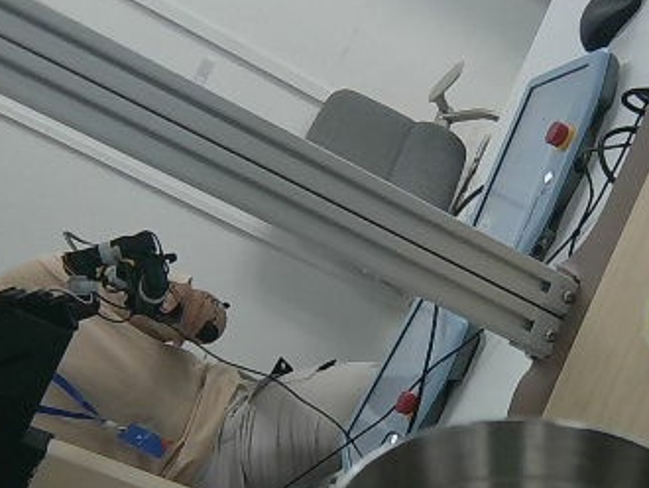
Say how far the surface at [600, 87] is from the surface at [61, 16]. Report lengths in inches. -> I get 25.4 inches.
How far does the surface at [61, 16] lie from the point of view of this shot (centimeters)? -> Estimated at 60.6 centimeters.
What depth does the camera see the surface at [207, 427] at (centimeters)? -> It's roughly 170.0 centimeters from the lens.
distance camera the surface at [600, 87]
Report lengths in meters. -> Its depth is about 1.037 meters.
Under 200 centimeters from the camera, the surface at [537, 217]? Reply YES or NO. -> YES
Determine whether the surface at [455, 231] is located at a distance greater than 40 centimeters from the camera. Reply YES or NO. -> YES
